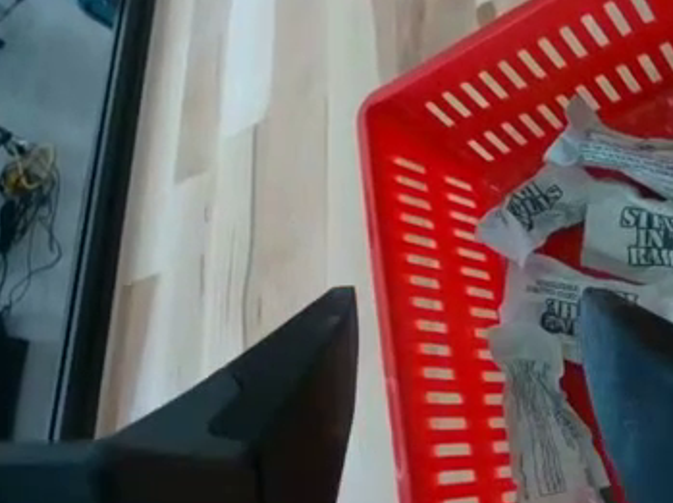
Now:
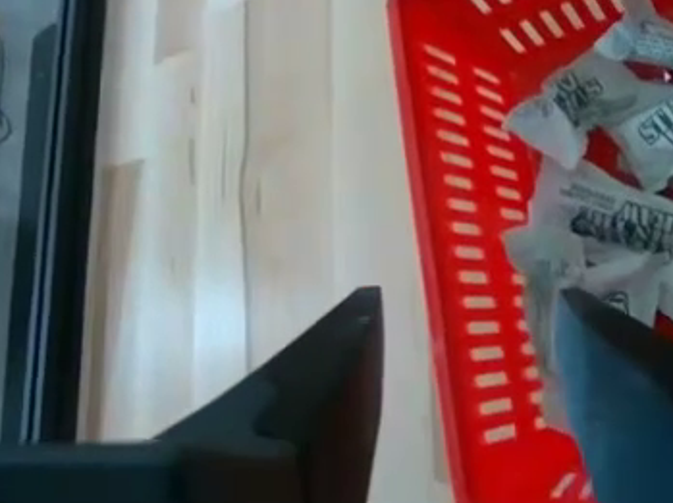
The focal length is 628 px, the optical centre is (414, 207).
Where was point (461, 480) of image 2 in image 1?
out of view
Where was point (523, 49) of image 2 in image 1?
[491, 157]
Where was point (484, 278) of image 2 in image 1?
[451, 374]
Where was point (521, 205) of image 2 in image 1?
[493, 304]
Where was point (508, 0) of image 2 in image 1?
[469, 114]
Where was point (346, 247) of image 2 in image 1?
hidden
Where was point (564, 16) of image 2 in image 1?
[524, 126]
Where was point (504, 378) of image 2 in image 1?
[471, 476]
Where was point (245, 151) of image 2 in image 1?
[249, 262]
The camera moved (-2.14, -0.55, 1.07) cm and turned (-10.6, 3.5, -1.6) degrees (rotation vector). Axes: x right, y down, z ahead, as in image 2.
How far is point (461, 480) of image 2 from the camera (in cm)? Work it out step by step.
In image 1: out of view, so can't triangulate
Depth by eye ≈ 14.8 cm
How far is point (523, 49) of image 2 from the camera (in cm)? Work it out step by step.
In image 1: (491, 157)
Lens distortion: small
Corrected for the turn = (491, 157) rotated by (10.6, -3.5, 1.6) degrees = (457, 39)
Shift in x = 457 − 523 = -66 px
Pixels from centre = 457 − 414 = 43 px
Depth = (focal length × move right − pixels from centre × move ahead) ÷ shift = (628 × (-2.14) − 43 × 1.07) ÷ (-66) = (-1343.92 − 46.01) ÷ (-66) = -1389.93 ÷ (-66) = 21.1 cm
